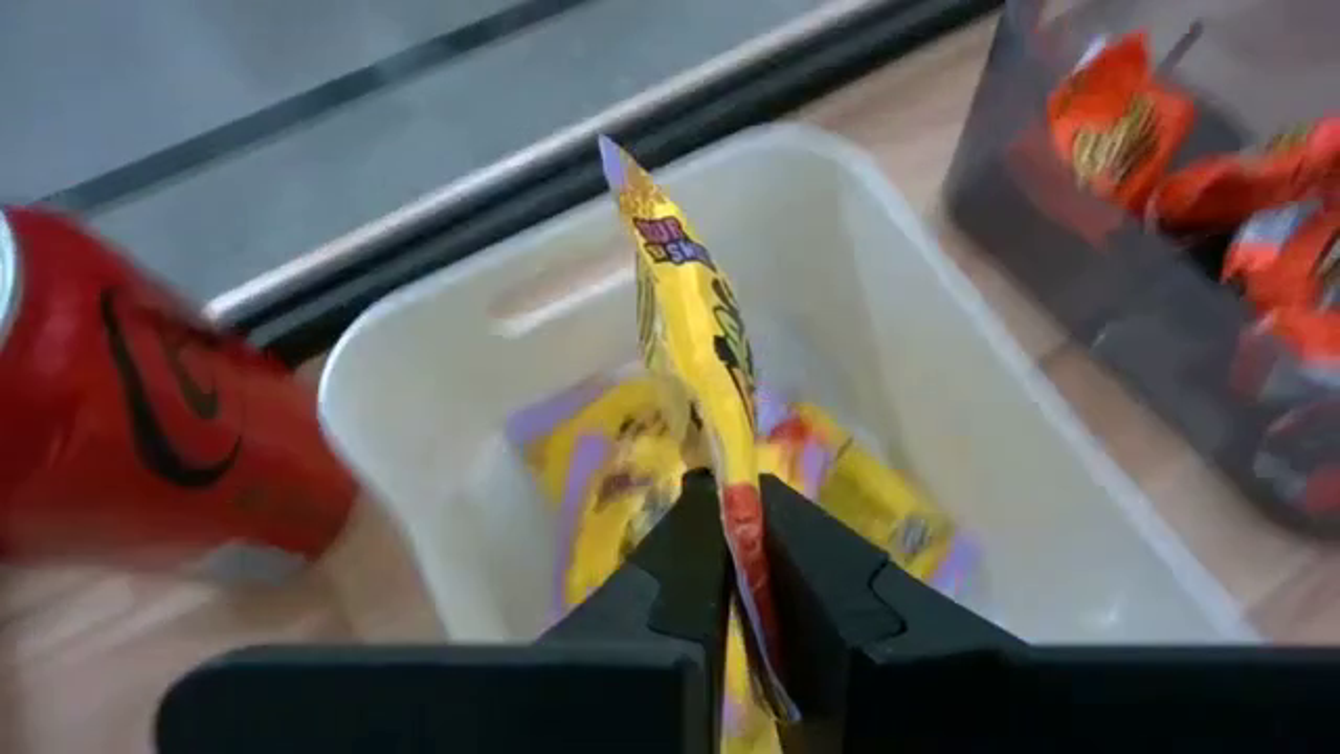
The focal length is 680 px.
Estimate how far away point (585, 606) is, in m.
0.07
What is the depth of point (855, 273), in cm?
18.6
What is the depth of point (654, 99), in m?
0.26
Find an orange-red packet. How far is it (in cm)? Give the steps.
Location: (1119, 118)
Edge pixels: (1081, 67), (1161, 174)
Size in pixels = √((1161 - 1081)² + (174 - 67)²) = 134 px
Physical size ≈ 4.9 cm
Distance = focal length · physical size / size in pixels = 680 · 4.9 / 134 = 24.9 cm
